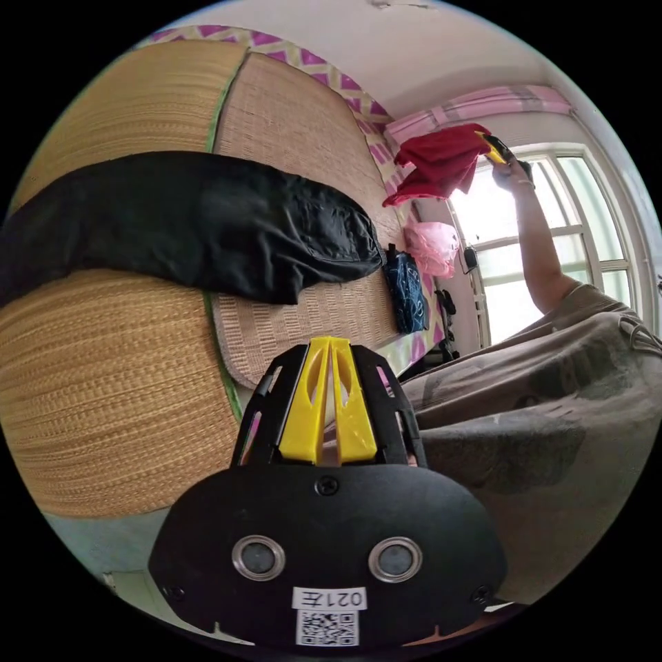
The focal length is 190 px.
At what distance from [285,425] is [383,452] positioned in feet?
0.125

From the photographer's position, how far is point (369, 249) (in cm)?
58.9

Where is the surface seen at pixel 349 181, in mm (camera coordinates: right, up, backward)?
(69, 630, -634)

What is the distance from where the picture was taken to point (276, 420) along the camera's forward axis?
0.071 meters

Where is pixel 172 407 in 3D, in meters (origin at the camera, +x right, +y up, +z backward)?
(-0.252, -0.110, -0.233)

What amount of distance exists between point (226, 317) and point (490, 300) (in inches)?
80.52

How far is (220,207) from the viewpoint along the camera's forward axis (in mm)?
292

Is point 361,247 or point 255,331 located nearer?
point 255,331

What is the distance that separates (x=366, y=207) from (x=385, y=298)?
0.398 m

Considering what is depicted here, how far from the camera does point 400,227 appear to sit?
919 mm

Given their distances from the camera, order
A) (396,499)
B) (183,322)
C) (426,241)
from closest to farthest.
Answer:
(396,499)
(183,322)
(426,241)

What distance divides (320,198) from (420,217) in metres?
1.210

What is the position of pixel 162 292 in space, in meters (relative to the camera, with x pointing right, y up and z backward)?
(-0.276, 0.074, -0.239)

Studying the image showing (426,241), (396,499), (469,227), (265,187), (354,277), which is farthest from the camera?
(469,227)

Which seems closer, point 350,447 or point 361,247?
point 350,447

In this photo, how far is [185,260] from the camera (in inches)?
9.90

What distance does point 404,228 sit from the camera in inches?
37.73

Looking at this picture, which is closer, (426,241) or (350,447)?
(350,447)

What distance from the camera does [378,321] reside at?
0.673 m

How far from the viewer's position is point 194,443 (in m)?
0.242

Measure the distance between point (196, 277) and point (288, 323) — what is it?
0.688 ft

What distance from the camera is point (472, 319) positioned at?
1471 mm

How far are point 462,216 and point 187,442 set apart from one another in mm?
2207
